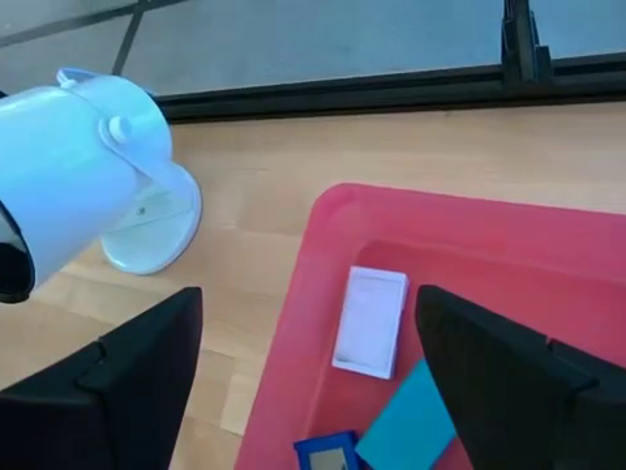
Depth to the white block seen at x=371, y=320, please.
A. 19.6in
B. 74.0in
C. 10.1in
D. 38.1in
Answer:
C
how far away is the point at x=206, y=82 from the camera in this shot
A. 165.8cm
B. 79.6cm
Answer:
A
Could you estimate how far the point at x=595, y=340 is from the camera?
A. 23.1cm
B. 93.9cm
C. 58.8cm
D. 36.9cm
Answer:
A
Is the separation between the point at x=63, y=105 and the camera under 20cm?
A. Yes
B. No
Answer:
B
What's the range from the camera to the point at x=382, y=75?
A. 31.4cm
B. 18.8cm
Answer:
A
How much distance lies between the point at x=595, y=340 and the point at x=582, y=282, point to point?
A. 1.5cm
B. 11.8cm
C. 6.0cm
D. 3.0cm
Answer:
D
